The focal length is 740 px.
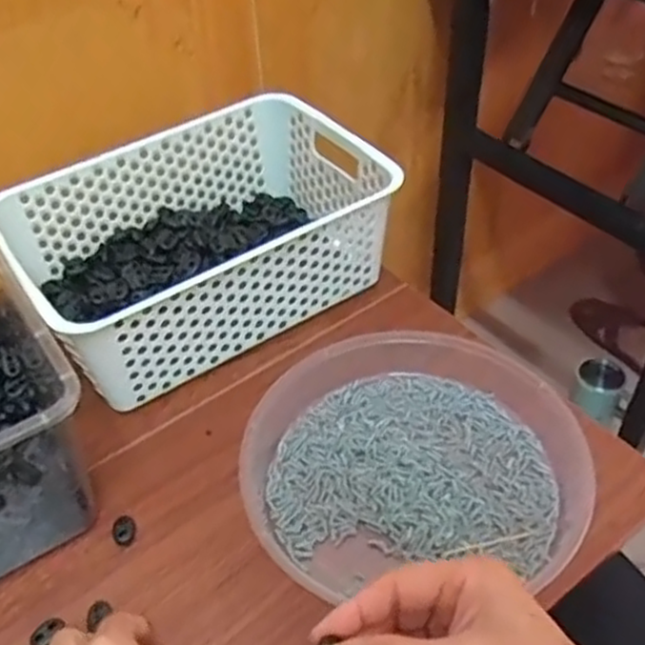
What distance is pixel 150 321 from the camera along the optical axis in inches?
21.18

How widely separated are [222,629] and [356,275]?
31.7cm

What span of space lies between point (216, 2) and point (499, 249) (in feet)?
2.817

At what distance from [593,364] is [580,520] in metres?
0.550

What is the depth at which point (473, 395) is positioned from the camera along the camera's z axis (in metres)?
0.583

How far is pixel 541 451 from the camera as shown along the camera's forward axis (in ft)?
1.782

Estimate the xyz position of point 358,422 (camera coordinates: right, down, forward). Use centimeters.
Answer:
(2.8, 7.7, 56.9)

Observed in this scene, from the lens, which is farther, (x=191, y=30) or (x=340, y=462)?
(x=191, y=30)

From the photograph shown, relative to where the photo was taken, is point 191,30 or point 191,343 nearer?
point 191,343

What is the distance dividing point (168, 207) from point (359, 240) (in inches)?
8.18

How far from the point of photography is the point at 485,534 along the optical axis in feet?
1.622

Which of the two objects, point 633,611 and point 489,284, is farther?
point 489,284

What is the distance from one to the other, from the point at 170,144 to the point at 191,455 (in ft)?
0.985

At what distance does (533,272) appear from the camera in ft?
4.780

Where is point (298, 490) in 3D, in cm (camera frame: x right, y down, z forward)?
(-1.7, 12.1, 52.7)

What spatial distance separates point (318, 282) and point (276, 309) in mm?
43

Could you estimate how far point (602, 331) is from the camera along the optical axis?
1.362 m

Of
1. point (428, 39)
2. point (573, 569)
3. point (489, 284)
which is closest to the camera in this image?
point (573, 569)

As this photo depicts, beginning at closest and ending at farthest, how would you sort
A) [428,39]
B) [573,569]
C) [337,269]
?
[573,569] → [337,269] → [428,39]

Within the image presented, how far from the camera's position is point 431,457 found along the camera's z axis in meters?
0.540

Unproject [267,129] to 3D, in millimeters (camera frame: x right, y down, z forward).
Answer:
(-55, -192, 739)

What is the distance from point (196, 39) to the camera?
738mm

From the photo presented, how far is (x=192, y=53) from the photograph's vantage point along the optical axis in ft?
2.447
